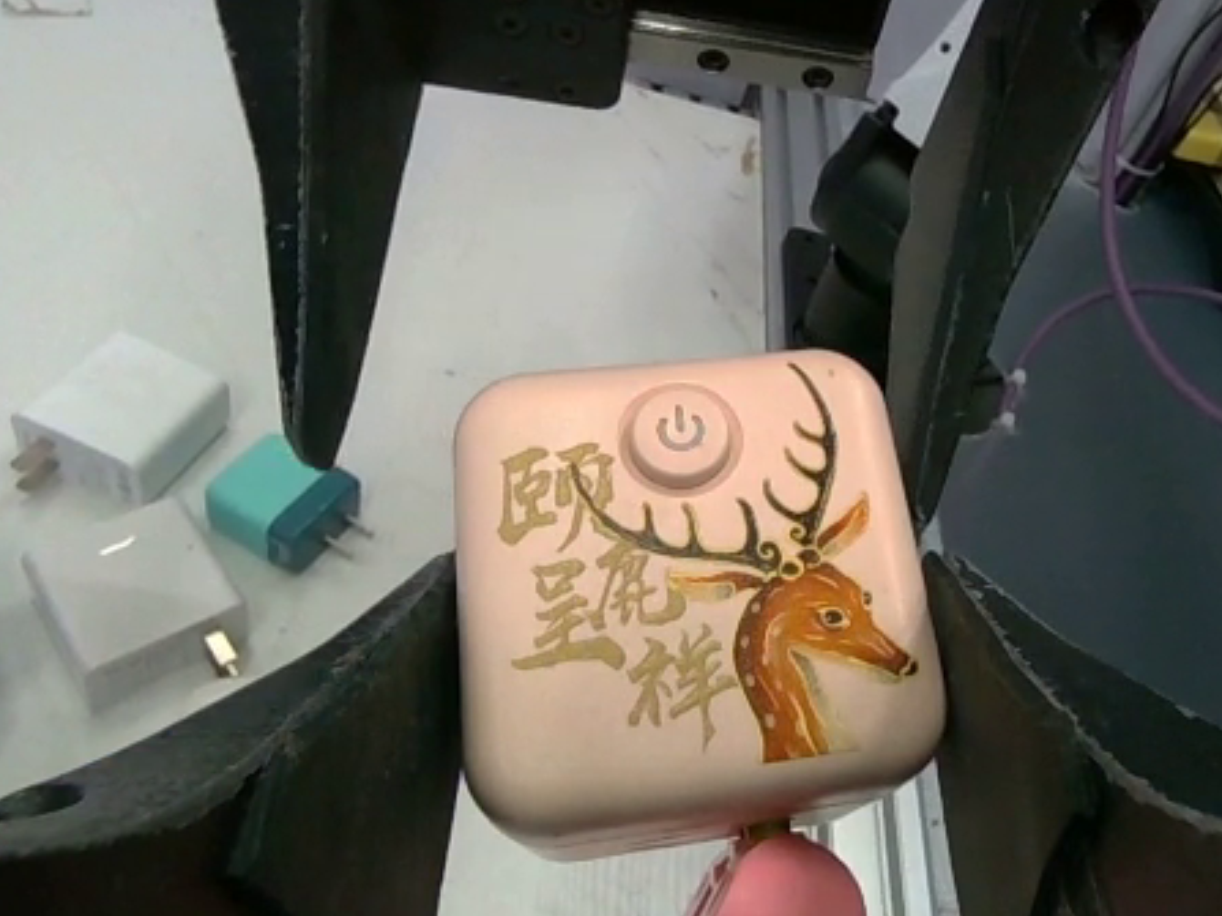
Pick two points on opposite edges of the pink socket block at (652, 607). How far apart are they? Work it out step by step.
Actual size ≈ 5.5 cm
Edge pixels: (462, 624), (923, 585)
Apparent size = sqrt((923 - 462)^2 + (624 - 585)^2) = 463 px
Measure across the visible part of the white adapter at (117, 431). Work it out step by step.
Actual size ≈ 5.8 cm
Edge pixels: (71, 372), (163, 488)
Apparent size = sqrt((163 - 71)^2 + (488 - 372)^2) = 148 px
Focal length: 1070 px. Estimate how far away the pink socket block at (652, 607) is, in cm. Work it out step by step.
Depth = focal length * actual size / apparent size = 1070 * 5.5 / 463 = 12.7 cm
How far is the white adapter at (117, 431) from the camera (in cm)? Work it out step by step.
Depth = focal length * actual size / apparent size = 1070 * 5.8 / 148 = 41.9 cm
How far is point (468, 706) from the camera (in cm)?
12.2
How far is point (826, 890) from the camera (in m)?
0.12
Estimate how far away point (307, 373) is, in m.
0.15
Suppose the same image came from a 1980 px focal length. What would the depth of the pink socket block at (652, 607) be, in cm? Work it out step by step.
Depth = focal length * actual size / apparent size = 1980 * 5.5 / 463 = 23.5 cm
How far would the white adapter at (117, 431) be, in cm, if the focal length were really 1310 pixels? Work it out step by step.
Depth = focal length * actual size / apparent size = 1310 * 5.8 / 148 = 51.3 cm
